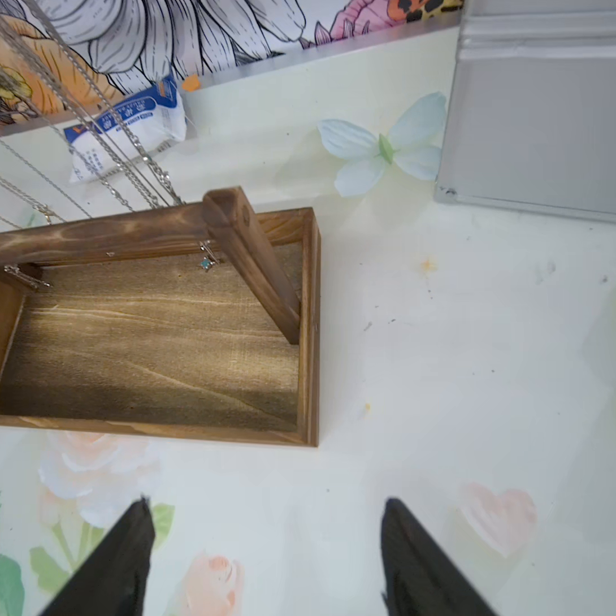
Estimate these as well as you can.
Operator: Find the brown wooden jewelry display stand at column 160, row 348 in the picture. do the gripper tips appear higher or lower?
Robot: In the picture, the gripper tips appear lower than the brown wooden jewelry display stand at column 160, row 348.
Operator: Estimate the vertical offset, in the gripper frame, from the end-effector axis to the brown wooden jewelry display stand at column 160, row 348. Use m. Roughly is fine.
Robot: Shift 0.08 m down.
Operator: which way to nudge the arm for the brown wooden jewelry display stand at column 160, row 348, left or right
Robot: Left, that's it.
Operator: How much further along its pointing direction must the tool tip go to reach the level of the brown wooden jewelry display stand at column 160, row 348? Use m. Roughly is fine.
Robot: Looks like 0.20 m.
